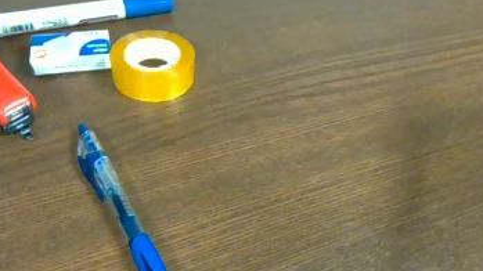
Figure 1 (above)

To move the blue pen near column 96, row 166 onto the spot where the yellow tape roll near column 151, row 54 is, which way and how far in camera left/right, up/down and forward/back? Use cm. Right by 1.8 centimeters / up by 7.7 centimeters / forward by 5.7 centimeters.
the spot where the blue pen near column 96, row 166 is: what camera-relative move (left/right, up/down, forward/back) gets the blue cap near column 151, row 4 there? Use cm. Left by 0.8 centimeters / down by 12.6 centimeters / back by 9.8 centimeters.
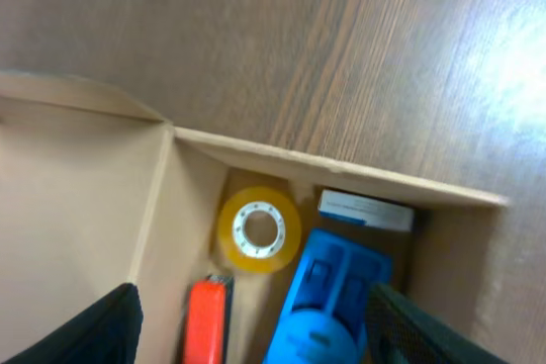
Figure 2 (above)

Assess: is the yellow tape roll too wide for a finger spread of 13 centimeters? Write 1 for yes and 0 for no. 0
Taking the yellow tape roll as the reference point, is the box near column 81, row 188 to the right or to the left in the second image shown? Left.
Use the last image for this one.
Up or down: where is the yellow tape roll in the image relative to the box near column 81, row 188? Down.
